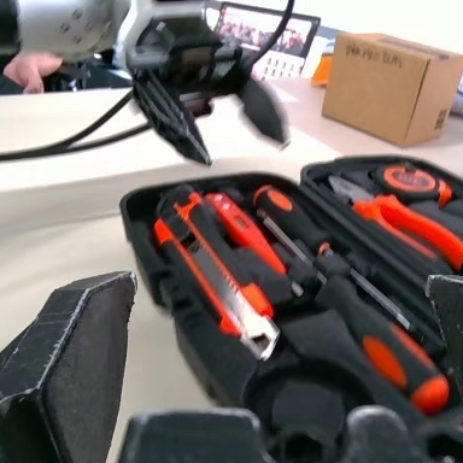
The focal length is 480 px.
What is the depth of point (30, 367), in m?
0.061
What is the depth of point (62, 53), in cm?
32.6
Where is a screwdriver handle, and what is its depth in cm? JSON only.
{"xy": [399, 359], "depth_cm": 22.8}
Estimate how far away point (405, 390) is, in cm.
22.2
